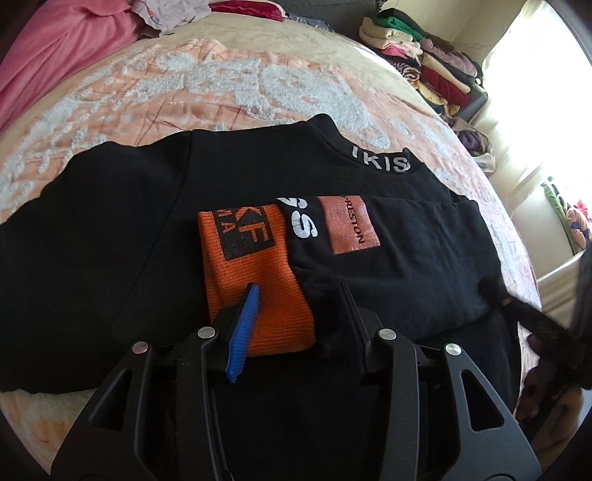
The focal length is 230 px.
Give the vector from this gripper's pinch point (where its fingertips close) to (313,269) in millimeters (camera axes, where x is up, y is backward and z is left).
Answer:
(16, -1, -11)

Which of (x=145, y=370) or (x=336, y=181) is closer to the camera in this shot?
(x=145, y=370)

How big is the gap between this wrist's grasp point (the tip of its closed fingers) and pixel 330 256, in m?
0.034

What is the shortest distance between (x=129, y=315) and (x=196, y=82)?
0.928 ft

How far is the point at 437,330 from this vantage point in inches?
5.39

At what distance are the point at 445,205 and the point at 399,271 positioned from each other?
0.489 feet

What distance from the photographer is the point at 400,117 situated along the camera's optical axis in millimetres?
401

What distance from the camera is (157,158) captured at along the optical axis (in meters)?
0.131

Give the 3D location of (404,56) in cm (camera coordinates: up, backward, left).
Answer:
(119.7, -103.5, -72.4)

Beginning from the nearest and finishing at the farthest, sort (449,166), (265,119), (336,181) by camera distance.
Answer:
(336,181) → (265,119) → (449,166)

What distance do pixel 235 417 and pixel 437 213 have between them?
258 mm

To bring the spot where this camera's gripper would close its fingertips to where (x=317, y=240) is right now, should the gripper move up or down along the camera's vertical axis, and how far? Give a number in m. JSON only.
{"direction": "up", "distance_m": 0.032}

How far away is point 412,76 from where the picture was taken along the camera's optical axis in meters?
1.092

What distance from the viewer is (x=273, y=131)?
0.181m

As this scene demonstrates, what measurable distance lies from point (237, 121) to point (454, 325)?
272 millimetres

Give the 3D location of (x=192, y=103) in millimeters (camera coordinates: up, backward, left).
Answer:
(139, -192, 108)

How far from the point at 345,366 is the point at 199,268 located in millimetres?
95

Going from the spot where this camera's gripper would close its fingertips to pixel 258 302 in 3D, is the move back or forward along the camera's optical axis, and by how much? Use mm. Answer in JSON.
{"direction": "back", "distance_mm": 22}

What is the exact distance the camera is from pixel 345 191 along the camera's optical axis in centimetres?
18.0

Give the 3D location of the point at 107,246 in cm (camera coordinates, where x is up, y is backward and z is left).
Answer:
(-0.5, -9.1, 10.0)

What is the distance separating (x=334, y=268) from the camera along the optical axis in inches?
5.50

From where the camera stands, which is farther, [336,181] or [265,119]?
[265,119]

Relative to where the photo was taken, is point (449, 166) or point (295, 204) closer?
point (295, 204)

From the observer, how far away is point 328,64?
0.461 m

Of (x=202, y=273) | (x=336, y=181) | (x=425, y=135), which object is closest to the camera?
(x=202, y=273)

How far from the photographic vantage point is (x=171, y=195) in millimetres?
121

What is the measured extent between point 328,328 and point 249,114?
0.211 m
